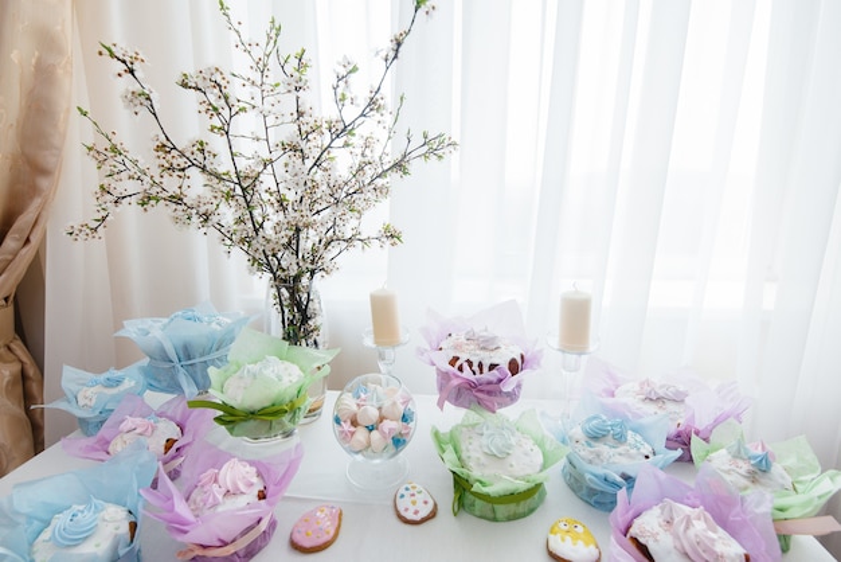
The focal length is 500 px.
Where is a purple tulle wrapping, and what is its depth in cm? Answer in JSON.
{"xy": [695, 401], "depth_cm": 77.3}
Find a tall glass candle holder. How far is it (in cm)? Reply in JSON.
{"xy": [570, 373], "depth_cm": 81.9}
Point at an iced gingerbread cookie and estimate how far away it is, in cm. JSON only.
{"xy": [316, 529], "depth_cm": 64.6}
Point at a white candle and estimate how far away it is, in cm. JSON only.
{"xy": [574, 320], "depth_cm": 75.5}
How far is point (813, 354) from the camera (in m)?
1.005
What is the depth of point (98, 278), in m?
1.103
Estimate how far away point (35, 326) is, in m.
1.171
